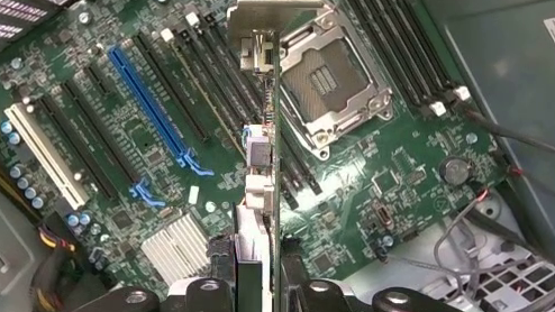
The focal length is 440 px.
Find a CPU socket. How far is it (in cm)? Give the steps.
Pixel: (336, 89)
Opposite edges: (295, 32), (353, 128)
Size in the image = sqrt((353 - 295)^2 + (128 - 32)^2) = 112 px
Physical size: about 8.2 cm
Depth = focal length * physical size / size in the image = 440 * 8.2 / 112 = 32.2 cm
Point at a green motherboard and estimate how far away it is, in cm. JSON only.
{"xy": [351, 203], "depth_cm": 33.8}
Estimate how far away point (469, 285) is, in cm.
34.9
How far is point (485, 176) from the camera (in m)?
0.34
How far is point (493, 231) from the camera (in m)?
0.36
